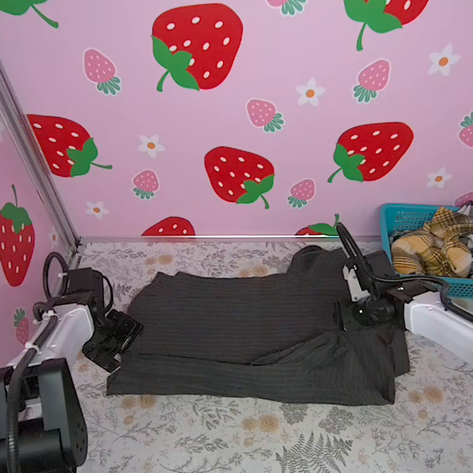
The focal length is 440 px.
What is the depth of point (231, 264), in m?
1.180
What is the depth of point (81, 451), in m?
0.508
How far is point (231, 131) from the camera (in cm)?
102.3
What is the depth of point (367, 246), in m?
1.225
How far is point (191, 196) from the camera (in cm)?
116.7
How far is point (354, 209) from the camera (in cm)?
119.1
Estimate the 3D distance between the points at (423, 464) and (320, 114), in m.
0.760
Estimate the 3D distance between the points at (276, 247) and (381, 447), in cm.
58.4
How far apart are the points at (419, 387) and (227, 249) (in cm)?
59.8
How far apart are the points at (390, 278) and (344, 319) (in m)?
0.143
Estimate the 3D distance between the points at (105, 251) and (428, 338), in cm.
89.5
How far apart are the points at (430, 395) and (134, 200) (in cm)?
86.7
